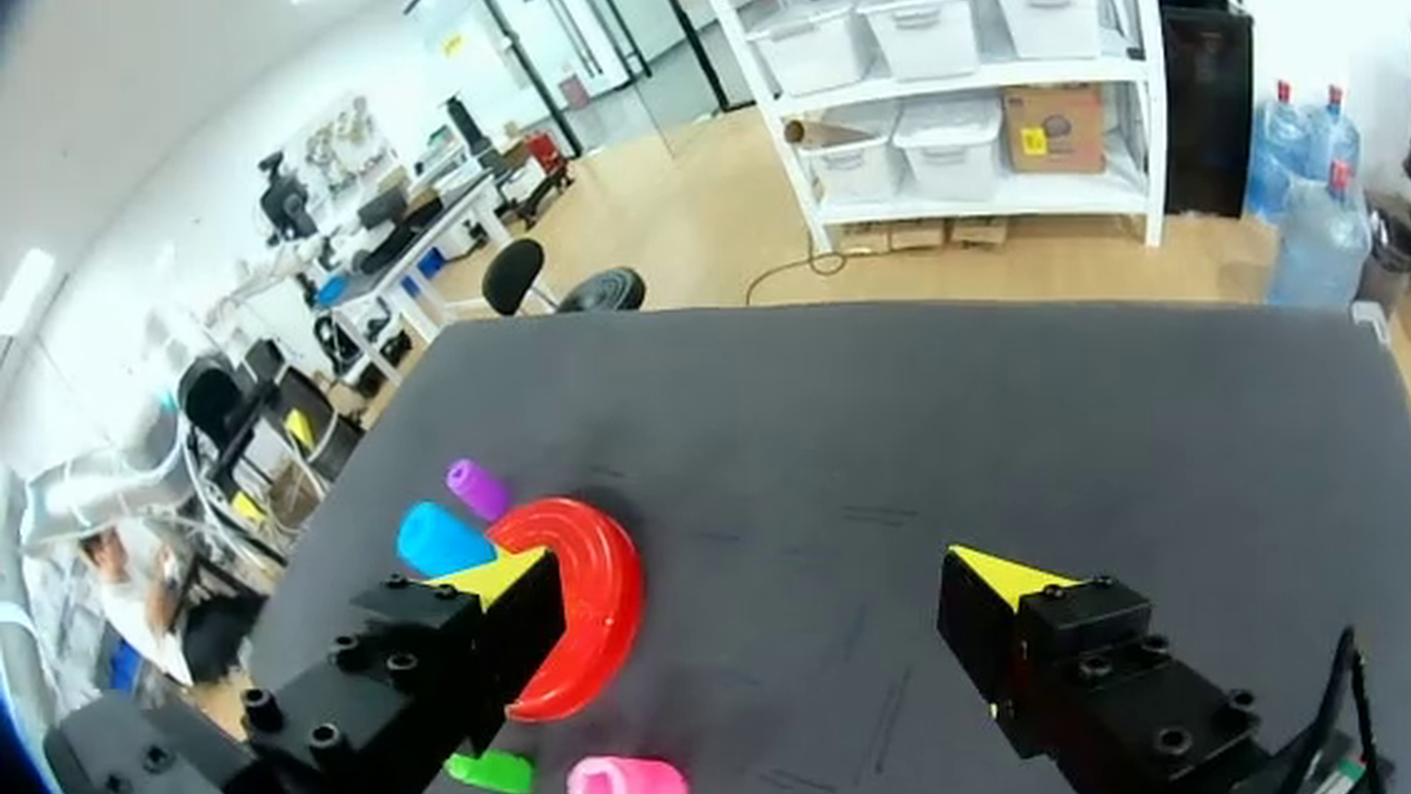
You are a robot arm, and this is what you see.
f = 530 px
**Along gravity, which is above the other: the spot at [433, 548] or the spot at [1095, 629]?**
the spot at [1095, 629]

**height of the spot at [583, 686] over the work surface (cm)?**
around 1.6 cm

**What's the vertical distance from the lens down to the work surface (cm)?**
around 27.4 cm

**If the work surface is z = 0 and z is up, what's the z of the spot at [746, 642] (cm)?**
around 0.0 cm

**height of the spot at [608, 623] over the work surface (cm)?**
around 2.0 cm

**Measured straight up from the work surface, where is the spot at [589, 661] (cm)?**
around 2.1 cm

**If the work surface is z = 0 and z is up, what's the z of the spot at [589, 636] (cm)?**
around 2.1 cm

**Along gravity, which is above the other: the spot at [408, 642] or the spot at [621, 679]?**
the spot at [408, 642]

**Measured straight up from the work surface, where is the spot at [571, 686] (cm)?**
around 2.1 cm

